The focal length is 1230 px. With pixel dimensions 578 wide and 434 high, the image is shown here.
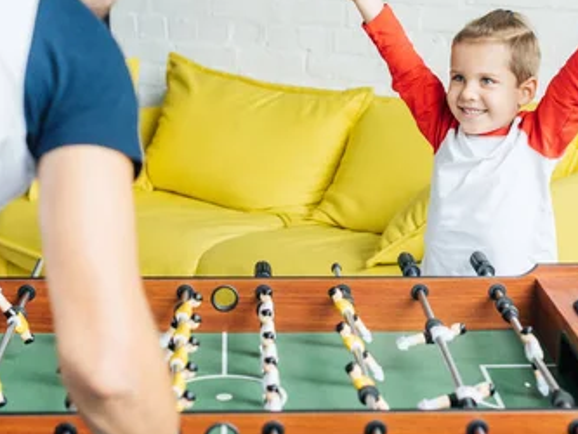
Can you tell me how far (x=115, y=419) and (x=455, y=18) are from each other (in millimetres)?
2764

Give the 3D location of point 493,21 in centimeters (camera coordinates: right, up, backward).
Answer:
(43, 41, -256)

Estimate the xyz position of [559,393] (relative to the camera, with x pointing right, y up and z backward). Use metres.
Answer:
(0.34, -0.22, -1.57)

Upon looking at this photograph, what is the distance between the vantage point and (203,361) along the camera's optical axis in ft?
5.96

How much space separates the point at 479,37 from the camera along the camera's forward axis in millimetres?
2523

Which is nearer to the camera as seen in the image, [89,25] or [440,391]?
[89,25]

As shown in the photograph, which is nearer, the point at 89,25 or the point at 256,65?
the point at 89,25

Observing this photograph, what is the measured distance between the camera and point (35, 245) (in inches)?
142

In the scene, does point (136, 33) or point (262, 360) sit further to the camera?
point (136, 33)

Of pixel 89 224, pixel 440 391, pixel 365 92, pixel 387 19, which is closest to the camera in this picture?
pixel 89 224

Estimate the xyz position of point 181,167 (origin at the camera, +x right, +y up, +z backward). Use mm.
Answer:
(-345, 159, -3967)

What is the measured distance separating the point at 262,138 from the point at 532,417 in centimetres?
247

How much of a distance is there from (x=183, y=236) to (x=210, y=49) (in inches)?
36.9

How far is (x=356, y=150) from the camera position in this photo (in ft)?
12.1

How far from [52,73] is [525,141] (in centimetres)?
156

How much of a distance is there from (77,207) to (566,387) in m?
0.90

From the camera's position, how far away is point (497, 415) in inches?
57.0

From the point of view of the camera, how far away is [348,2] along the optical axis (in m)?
3.90

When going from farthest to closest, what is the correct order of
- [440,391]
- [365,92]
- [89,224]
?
[365,92], [440,391], [89,224]

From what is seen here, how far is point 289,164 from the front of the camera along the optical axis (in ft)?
12.5

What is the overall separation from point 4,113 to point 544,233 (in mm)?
1616

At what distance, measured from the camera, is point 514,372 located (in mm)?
1773

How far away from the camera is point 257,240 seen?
3445 millimetres
